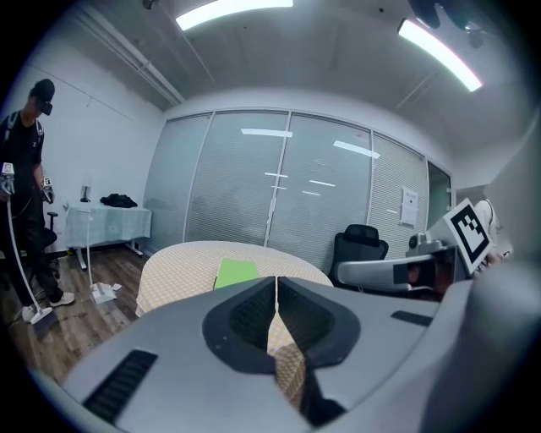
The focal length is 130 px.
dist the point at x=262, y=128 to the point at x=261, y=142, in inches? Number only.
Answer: 7.9
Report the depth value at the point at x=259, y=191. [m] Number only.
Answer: 1.398
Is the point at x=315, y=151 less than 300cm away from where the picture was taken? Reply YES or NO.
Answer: YES.
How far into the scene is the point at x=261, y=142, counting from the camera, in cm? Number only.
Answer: 140.3
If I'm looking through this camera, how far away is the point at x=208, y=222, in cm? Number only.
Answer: 145.4
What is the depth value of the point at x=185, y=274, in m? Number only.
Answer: 0.452
